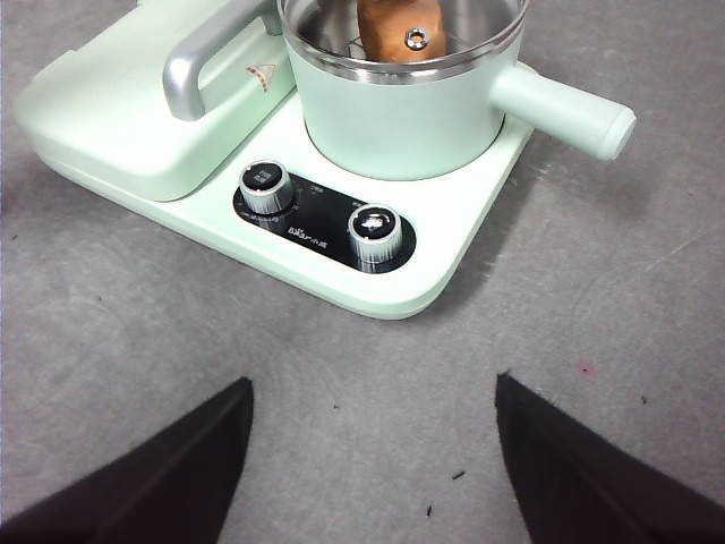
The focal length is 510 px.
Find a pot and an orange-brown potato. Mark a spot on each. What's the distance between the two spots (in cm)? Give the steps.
Pot: at (397, 115), depth ≈ 31.2 cm
Orange-brown potato: at (384, 32), depth ≈ 32.8 cm
Offset across the image ≈ 5.8 cm
Depth offset = 32.8 − 31.2 = 1.6 cm
Total distance = √(offset across the image² + depth offset²) = √(5.8² + 1.6²) = 6.0 cm
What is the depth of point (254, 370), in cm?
34.6
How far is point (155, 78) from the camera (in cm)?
38.3
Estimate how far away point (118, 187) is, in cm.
36.9
